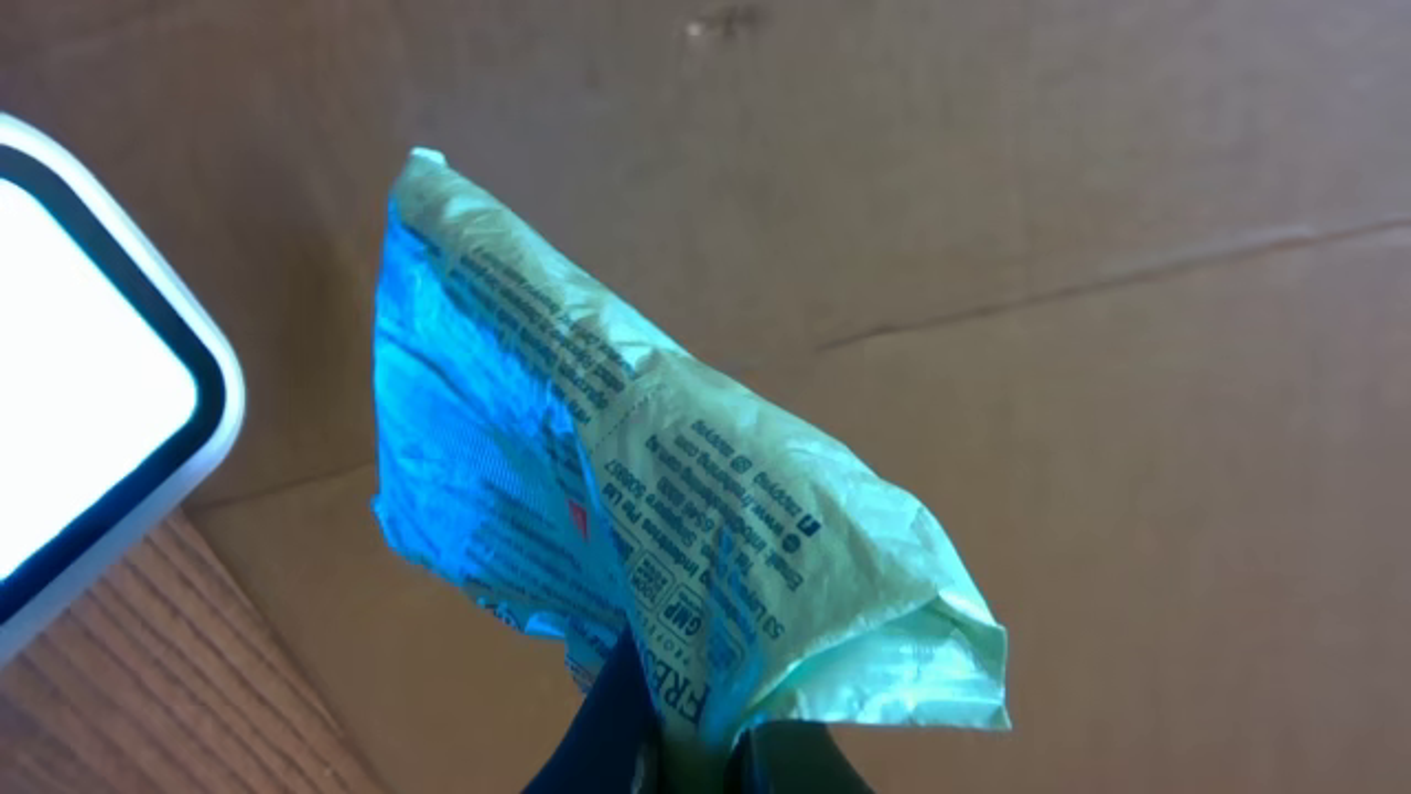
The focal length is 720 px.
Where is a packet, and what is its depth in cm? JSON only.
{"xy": [609, 492], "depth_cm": 8.6}
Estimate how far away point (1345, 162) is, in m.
0.198
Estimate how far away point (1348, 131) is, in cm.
19.5
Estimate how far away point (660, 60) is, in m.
0.196
